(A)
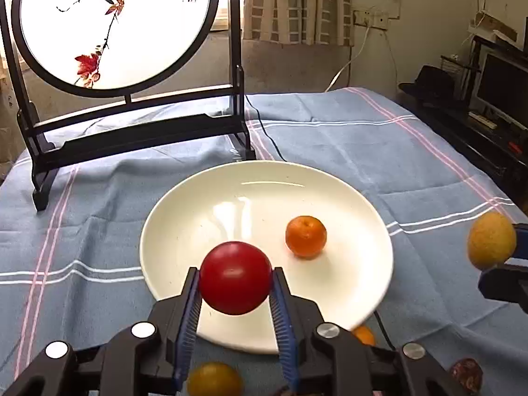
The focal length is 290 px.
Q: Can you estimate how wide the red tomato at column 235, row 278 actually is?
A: 2.8 cm.
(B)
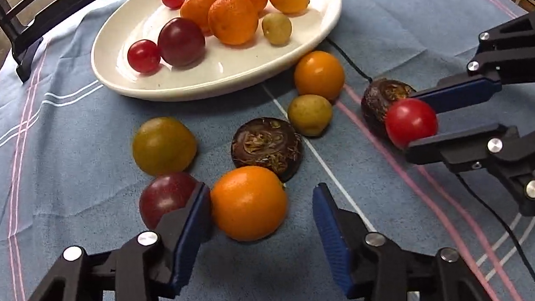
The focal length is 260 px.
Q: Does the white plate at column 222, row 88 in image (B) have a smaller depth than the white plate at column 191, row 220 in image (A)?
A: Yes.
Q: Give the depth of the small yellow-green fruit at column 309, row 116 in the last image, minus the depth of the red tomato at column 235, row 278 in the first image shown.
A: 5.0 cm.
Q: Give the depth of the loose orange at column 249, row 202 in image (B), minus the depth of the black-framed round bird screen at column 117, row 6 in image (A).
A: -18.4 cm.
